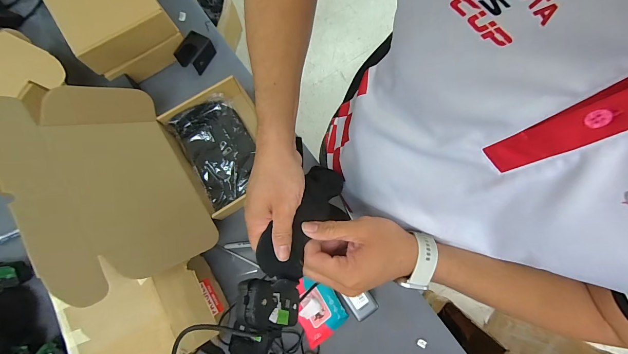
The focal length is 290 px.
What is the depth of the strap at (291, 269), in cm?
35.3
